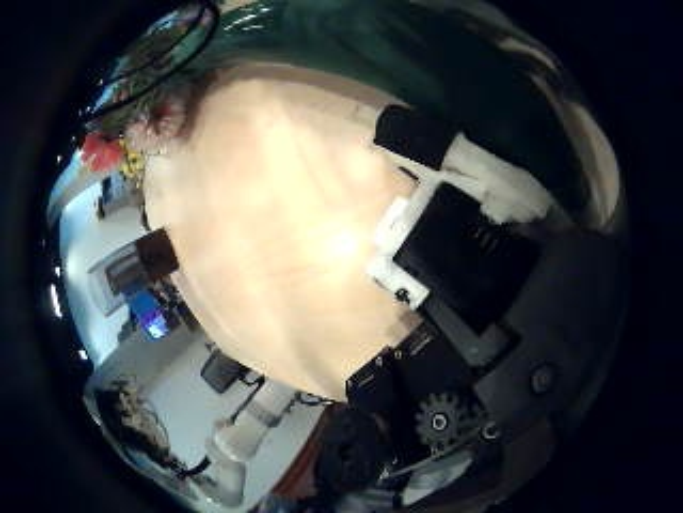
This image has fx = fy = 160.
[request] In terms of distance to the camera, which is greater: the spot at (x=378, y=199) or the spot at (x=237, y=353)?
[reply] The spot at (x=237, y=353).
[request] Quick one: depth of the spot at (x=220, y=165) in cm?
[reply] Close to 9.8 centimetres.
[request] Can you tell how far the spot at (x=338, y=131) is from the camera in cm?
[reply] About 6.1 centimetres.
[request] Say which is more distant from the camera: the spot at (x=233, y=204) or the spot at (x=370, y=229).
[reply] The spot at (x=233, y=204) is farther.
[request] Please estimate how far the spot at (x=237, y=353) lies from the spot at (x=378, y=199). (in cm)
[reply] 52.1 centimetres or so.
